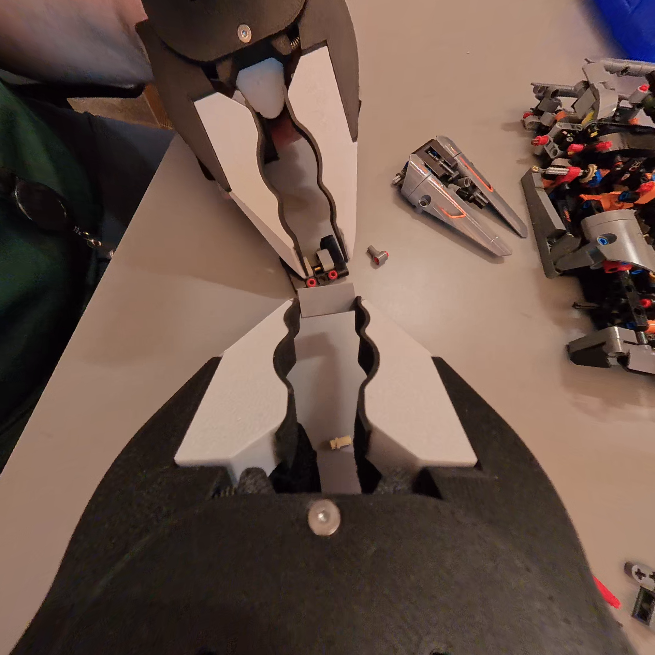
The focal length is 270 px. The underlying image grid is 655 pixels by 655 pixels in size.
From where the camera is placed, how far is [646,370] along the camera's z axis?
0.154 m

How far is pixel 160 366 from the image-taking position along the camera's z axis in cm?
16.9

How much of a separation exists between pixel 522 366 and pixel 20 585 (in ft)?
0.966

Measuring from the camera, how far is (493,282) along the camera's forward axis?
0.669 ft

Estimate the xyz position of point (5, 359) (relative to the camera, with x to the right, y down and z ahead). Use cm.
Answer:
(-21.1, 2.1, 18.1)

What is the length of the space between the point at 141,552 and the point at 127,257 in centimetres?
20.6

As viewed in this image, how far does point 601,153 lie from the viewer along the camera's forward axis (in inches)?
8.11

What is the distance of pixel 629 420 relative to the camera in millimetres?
173

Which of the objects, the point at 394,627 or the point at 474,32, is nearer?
the point at 394,627

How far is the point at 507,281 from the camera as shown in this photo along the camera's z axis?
205 mm

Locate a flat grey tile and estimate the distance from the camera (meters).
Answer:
(325, 301), 0.150 meters

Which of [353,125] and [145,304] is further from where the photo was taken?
[145,304]

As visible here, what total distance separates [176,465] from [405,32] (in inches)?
18.17

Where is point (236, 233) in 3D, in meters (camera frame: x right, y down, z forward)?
(-0.069, -0.071, 0.207)

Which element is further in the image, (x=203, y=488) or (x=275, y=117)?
(x=275, y=117)

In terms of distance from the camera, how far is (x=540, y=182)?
22.7cm

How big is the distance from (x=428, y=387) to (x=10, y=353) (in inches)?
10.23

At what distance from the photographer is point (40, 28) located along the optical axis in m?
0.207
